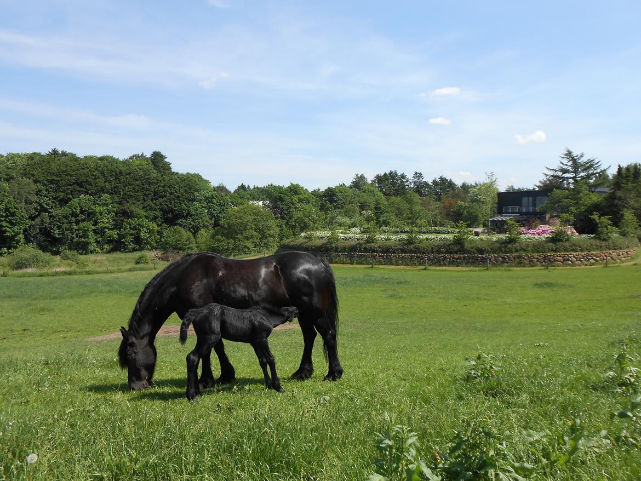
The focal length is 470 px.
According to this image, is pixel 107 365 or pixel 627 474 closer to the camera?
pixel 627 474

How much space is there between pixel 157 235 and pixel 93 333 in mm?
58806

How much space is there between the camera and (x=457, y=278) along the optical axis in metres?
34.5

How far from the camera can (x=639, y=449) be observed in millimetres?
3213

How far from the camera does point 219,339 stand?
712 cm

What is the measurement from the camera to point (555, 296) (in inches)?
1022

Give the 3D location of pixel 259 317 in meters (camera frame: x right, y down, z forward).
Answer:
(-0.92, 1.16, 7.05)

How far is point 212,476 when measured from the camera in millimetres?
3266

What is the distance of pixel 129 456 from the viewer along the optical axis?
344 cm

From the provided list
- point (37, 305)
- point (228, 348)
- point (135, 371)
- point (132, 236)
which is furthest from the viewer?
point (132, 236)

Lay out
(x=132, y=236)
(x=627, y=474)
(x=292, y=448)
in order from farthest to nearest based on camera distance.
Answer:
(x=132, y=236)
(x=292, y=448)
(x=627, y=474)

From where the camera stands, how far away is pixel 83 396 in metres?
6.43

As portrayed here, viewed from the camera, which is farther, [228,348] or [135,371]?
[228,348]

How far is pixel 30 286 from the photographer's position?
34.9m

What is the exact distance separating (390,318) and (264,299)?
1457cm

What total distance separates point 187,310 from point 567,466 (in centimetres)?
595

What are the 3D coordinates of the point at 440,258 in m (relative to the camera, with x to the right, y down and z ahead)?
(10.91, 1.67, 42.31)

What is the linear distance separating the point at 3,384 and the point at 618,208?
57.5 m

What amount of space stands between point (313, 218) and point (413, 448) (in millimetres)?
59459

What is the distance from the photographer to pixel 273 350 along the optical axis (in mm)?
13938

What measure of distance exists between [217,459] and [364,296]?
24.8m

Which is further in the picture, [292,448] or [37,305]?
[37,305]

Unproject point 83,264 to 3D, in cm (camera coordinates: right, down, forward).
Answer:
(-2776, 279, 5450)
